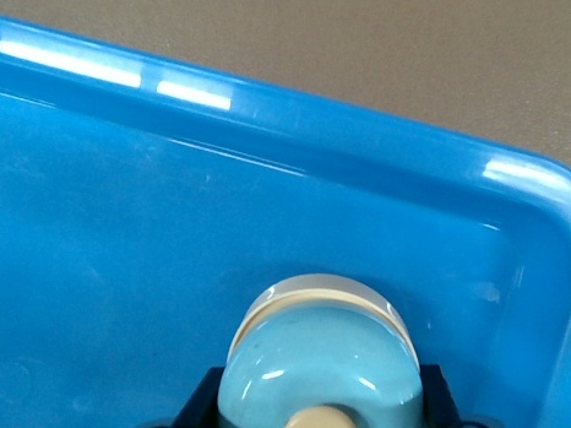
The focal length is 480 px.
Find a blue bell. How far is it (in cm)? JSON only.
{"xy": [322, 397], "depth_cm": 11.4}
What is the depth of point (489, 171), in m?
0.13
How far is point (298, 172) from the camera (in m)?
0.16
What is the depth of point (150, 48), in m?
0.17
